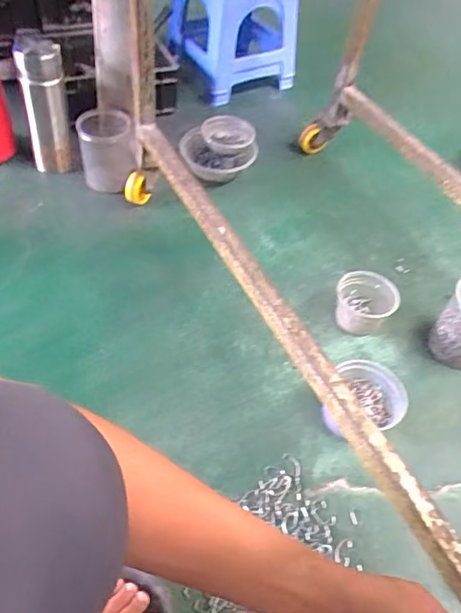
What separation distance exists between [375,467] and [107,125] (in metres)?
0.873

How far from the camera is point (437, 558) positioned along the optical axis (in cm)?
52.9

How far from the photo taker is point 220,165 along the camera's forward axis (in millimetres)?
1135

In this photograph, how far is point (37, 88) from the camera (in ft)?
3.132

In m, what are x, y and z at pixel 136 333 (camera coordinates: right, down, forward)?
(-0.161, 0.046, 0.877)

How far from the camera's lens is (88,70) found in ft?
4.189

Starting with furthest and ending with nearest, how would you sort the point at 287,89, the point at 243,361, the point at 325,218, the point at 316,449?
the point at 287,89
the point at 325,218
the point at 243,361
the point at 316,449

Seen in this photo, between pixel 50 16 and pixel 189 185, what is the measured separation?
0.812m

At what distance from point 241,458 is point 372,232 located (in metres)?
0.593

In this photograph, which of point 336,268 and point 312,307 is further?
point 336,268

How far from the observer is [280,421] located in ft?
2.592

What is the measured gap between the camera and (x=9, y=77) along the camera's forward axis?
1148 mm

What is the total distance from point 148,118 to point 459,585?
88.6 centimetres

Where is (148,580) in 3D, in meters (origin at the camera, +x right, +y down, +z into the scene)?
(-0.096, 0.324, 0.598)

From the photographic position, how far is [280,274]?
0.998 m

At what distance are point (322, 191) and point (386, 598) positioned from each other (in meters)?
0.921

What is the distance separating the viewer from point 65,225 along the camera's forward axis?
1048 mm

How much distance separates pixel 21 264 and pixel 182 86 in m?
0.749

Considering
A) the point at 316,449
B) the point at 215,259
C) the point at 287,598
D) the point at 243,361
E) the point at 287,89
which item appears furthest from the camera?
the point at 287,89

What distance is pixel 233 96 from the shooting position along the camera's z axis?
1.372m

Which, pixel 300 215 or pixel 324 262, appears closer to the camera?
pixel 324 262

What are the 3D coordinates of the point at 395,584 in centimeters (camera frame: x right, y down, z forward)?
(12.5, 21.1, 38.7)

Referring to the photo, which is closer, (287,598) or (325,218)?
(287,598)
